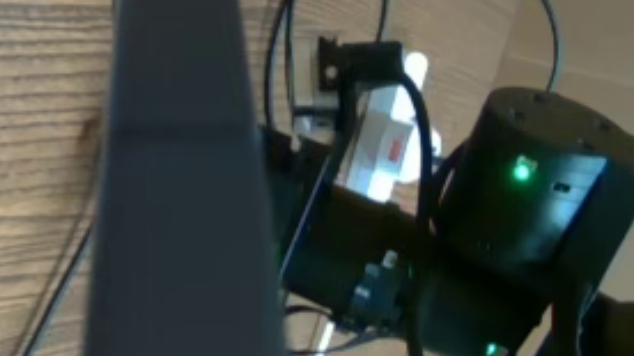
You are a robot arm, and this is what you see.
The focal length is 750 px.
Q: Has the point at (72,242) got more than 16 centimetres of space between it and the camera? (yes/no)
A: Yes.
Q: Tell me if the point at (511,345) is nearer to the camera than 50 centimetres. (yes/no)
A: Yes.
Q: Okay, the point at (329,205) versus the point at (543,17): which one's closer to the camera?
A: The point at (329,205).
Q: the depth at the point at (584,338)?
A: 33.4 centimetres.
